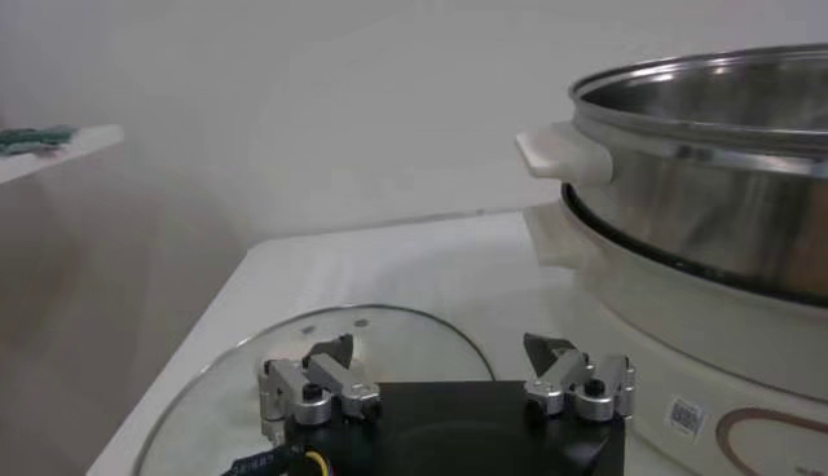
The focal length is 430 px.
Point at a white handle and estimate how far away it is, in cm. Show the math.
Location: (562, 154)
Edges: (522, 153), (608, 153)
Size in pixels = 608 - 522 = 86 px
True size: about 5.1 cm
Distance = focal length * true size / size in pixels = 430 * 5.1 / 86 = 25.5 cm
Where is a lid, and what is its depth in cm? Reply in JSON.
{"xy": [412, 347], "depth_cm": 40.5}
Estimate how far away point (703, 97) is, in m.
0.371
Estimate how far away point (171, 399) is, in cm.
38.8
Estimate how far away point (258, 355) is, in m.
0.423
